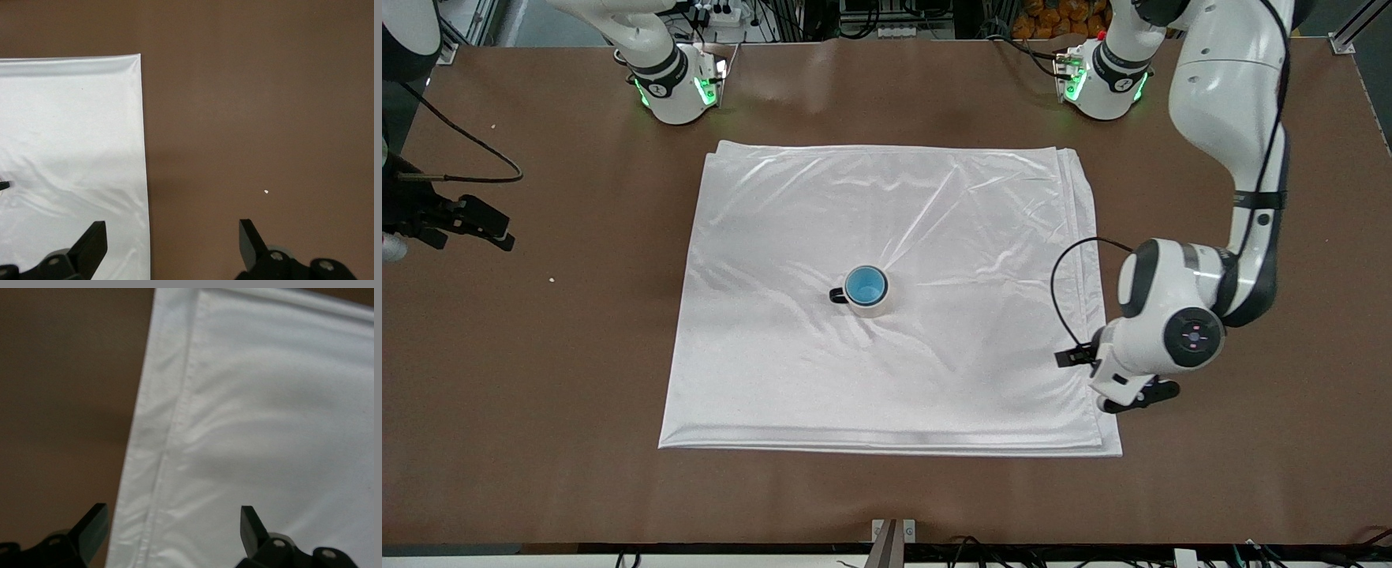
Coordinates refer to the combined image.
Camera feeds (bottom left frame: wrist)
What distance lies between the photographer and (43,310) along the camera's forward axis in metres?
0.226

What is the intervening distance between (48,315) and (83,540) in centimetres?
22.3

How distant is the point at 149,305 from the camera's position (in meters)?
0.220

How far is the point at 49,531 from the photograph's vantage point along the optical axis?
0.304m

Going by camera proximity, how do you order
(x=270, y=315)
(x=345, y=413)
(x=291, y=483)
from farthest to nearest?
(x=291, y=483) > (x=345, y=413) > (x=270, y=315)

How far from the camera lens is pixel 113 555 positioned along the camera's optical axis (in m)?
0.308

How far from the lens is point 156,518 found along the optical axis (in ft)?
0.939

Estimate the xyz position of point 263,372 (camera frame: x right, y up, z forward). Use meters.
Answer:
(0.076, 0.059, 0.230)

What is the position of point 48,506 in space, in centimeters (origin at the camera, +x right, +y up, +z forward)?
(-18.4, -9.9, 29.3)

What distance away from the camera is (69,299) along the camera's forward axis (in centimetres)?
22.1

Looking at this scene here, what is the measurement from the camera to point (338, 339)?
0.217 m

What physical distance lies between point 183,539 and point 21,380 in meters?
0.269

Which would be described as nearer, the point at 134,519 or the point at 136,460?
the point at 136,460

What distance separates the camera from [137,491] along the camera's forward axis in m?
0.277

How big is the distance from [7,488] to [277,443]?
33.8 cm

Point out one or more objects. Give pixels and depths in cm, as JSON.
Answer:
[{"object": "layered hem", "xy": [148, 441], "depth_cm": 25.8}]

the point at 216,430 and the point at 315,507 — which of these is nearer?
the point at 216,430

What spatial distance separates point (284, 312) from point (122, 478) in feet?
0.816
